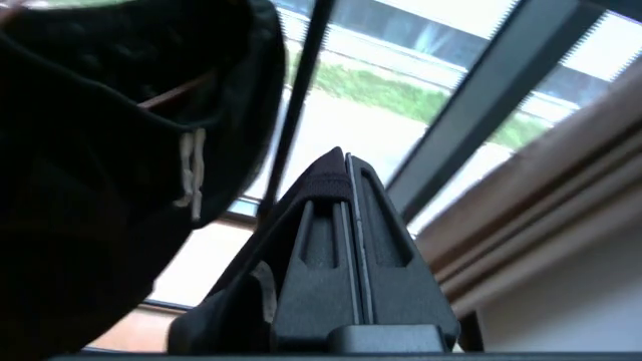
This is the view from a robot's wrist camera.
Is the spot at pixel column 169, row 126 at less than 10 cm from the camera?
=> no
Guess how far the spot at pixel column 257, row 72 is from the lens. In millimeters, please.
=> Its depth is about 337 mm.
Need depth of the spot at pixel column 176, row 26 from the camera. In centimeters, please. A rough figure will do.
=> I'd say 29 cm.
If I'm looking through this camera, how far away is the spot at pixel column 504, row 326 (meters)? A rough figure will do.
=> The depth is 1.04 m.
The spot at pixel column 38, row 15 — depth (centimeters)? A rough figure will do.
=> Roughly 22 cm.
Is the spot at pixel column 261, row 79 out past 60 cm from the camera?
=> no
